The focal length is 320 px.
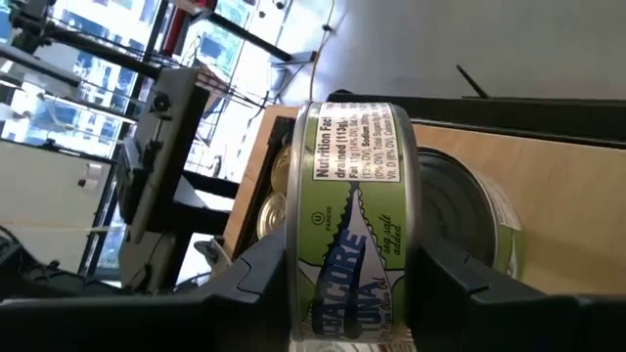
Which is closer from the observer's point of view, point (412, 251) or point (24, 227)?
point (412, 251)

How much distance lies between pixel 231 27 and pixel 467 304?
248.3cm

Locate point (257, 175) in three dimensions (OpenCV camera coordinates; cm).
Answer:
(-12.4, -0.1, 64.9)

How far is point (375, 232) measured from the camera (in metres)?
0.077

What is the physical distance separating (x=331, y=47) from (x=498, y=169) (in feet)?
7.015

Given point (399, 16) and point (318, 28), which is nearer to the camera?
point (399, 16)

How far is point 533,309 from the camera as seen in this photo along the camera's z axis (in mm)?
43

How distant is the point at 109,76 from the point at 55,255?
1.550 m

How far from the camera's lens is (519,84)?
107.8 cm

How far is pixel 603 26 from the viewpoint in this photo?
93.4cm

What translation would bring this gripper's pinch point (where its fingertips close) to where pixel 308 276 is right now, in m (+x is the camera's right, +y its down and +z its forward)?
(-0.013, 0.007, -0.030)

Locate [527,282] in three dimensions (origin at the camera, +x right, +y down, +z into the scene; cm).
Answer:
(8.7, 4.4, 13.1)

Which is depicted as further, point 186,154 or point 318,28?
point 318,28

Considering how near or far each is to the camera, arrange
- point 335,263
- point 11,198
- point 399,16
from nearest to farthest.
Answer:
point 335,263 < point 399,16 < point 11,198

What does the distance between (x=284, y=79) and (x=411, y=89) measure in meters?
1.333

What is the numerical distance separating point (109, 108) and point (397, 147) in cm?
326.5

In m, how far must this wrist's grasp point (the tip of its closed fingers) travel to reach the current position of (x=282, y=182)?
0.415

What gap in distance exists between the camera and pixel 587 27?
96.5 centimetres

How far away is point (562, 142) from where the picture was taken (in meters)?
0.136

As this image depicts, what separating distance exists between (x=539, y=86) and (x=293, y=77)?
1.722 metres

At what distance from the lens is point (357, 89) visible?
179.1 centimetres

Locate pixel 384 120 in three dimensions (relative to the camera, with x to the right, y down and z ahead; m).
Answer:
(0.019, -0.016, 0.089)

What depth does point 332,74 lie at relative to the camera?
6.666 feet

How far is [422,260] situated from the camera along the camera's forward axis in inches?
3.06

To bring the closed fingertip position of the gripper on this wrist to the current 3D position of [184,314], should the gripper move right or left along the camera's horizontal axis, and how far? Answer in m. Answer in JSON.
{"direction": "left", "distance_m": 0.025}

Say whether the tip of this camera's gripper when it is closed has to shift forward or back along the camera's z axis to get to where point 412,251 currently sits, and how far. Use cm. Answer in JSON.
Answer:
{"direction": "back", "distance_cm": 3.0}

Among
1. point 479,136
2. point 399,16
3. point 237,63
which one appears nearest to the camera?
point 479,136
